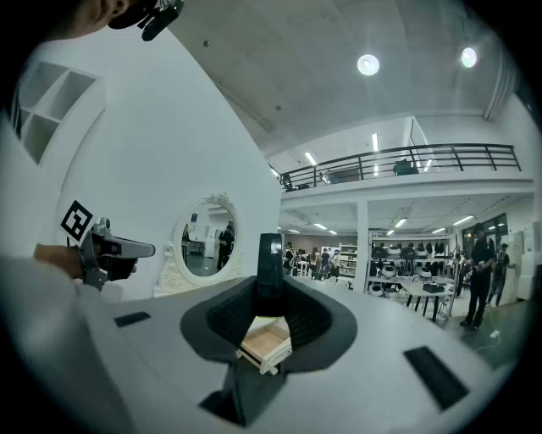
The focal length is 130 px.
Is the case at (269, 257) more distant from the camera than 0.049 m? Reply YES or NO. YES
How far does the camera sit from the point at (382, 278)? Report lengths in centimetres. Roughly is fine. About 193 cm from the camera.
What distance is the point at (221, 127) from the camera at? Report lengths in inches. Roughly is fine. About 38 in from the camera.
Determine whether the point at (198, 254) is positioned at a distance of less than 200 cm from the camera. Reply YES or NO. YES
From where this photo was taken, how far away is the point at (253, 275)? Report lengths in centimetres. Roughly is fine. It's 122 cm away.
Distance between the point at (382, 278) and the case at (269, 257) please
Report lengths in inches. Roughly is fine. Looks like 123 in.
